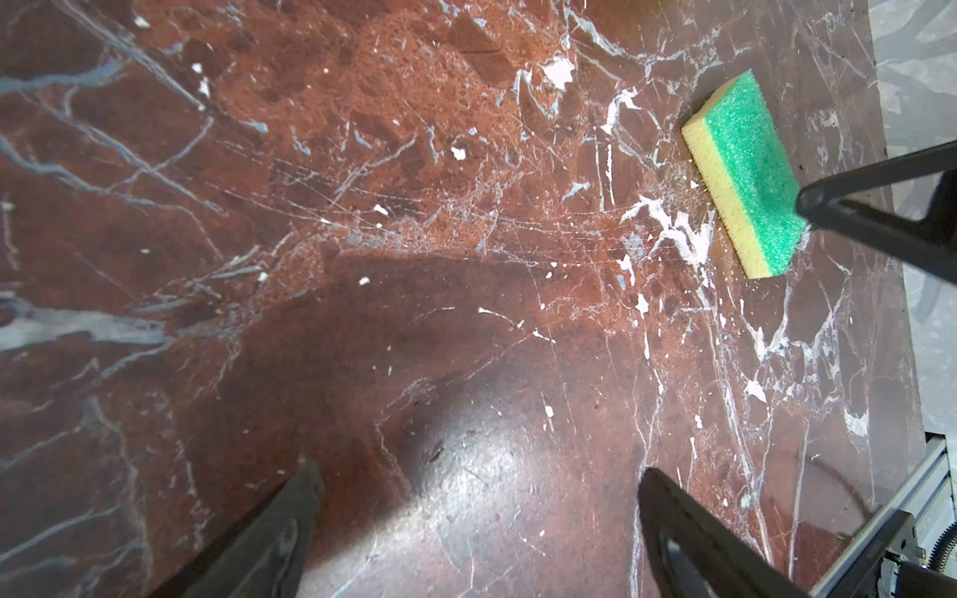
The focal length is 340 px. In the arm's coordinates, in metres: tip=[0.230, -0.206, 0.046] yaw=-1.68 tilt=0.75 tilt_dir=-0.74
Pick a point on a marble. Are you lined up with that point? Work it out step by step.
Marble: pixel (360, 247)
Where the gripper would land, going straight down: (429, 450)
Offset right in the picture ≈ -0.028 m
Offset up in the picture ≈ 0.069 m
Picture right, in the arm's axes = (cos(yaw), sin(yaw)) = (cos(-1.68), sin(-1.68)) = (-0.109, -0.994)
Picture up, in the arm's axes = (-sin(yaw), cos(yaw)) = (0.994, -0.109)
Move = offset right · picture right + offset up · picture up = -0.028 · (-0.109, -0.994) + 0.069 · (0.994, -0.109) = (0.072, 0.020) m
Goal = tip + move = (0.230, -0.206) + (0.072, 0.020) = (0.302, -0.186) m
Distance to move = √(0.072² + 0.020²) = 0.075 m
Lined up (within 0.02 m)? 0.075 ≥ 0.02, so no
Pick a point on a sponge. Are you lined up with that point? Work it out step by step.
Sponge: pixel (732, 140)
Where the gripper would land, going straight down: (429, 450)
Offset right in the picture ≈ 0.194 m
Offset up in the picture ≈ 0.157 m
Picture right, in the arm's axes = (cos(yaw), sin(yaw)) = (cos(-1.68), sin(-1.68)) = (-0.109, -0.994)
Picture up, in the arm's axes = (-sin(yaw), cos(yaw)) = (0.994, -0.109)
Move = offset right · picture right + offset up · picture up = 0.194 · (-0.109, -0.994) + 0.157 · (0.994, -0.109) = (0.135, -0.210) m
Goal = tip + move = (0.230, -0.206) + (0.135, -0.210) = (0.365, -0.416) m
Distance to move = √(0.135² + (-0.210)²) = 0.250 m
Lined up (within 0.02 m)? 0.250 ≥ 0.02, so no
